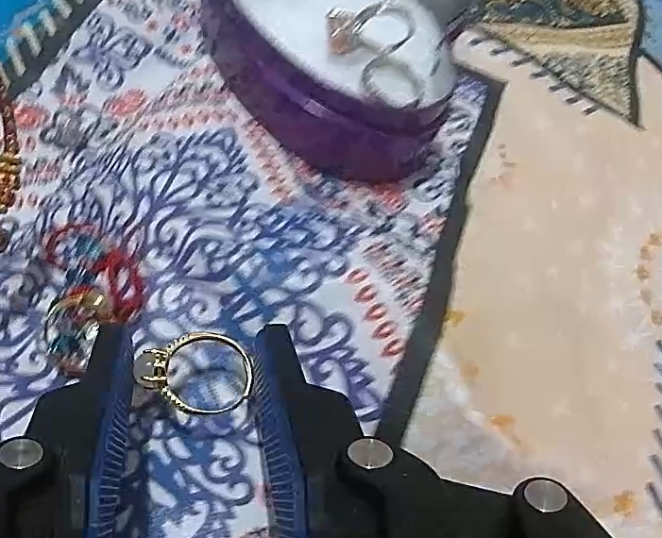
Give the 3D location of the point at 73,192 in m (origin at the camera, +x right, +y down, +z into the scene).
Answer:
(-0.078, -0.023, 0.164)

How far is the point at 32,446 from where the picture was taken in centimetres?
7.2

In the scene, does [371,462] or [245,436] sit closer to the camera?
[371,462]

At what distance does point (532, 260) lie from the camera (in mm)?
196

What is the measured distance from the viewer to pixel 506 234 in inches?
7.72

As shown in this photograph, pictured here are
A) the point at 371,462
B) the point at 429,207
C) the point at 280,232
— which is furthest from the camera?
the point at 429,207

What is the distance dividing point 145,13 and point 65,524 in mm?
209

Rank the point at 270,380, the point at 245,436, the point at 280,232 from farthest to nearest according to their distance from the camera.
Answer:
1. the point at 280,232
2. the point at 245,436
3. the point at 270,380

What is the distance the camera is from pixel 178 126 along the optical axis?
0.18 metres

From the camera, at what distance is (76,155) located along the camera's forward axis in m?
0.19

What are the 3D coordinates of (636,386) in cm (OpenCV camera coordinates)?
(10.7, 4.2, 17.9)

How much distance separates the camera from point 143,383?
0.436ft

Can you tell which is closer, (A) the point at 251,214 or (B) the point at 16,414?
(B) the point at 16,414

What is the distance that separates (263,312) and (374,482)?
0.07 m

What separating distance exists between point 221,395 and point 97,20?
0.16 metres

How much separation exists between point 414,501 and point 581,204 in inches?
6.84

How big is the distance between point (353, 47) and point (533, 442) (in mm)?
135

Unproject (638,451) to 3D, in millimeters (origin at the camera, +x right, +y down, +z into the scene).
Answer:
(101, 59, 162)

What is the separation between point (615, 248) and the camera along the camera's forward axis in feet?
0.69

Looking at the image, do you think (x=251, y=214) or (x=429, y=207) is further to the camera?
(x=429, y=207)

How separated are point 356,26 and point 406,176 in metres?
0.05

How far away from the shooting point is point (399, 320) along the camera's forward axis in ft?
0.46

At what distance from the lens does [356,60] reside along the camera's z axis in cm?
18.6
